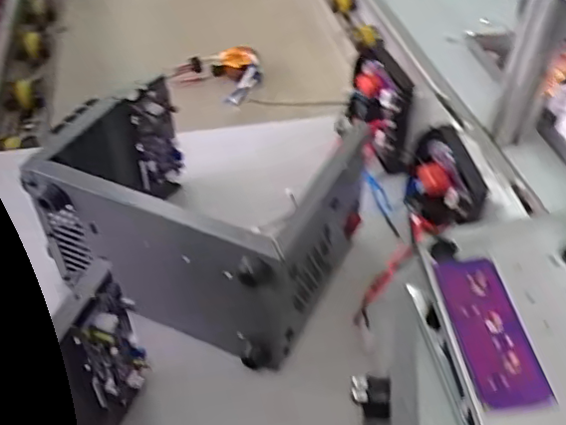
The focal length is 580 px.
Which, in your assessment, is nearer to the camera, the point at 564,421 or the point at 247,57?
the point at 564,421

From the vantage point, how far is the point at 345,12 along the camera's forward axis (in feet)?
3.58

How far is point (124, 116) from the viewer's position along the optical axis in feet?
1.86

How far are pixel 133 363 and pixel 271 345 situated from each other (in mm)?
116

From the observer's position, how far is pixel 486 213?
532mm

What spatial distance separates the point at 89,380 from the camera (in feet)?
1.42

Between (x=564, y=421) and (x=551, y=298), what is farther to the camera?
(x=551, y=298)

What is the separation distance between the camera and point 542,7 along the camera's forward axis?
635 mm

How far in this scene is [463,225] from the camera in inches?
21.13

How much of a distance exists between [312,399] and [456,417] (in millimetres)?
115

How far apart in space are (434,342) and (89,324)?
30.1cm

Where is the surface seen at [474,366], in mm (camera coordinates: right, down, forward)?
(149, 120, 453)

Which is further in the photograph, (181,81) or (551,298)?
(181,81)

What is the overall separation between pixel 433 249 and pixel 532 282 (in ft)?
0.29

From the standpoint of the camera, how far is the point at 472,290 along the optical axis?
0.50 m

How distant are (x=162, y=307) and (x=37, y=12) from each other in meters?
0.74

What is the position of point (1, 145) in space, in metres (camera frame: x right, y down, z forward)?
(-0.356, -0.085, 0.734)

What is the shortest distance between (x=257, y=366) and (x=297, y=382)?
0.04 m

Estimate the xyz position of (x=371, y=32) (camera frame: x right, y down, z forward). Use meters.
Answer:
(0.147, -0.300, 0.971)

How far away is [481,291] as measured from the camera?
49.6 centimetres

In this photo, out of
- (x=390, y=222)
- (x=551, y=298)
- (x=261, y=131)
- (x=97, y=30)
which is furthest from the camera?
(x=97, y=30)

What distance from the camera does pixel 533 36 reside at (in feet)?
2.21

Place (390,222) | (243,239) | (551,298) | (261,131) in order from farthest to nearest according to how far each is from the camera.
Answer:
1. (261,131)
2. (390,222)
3. (551,298)
4. (243,239)
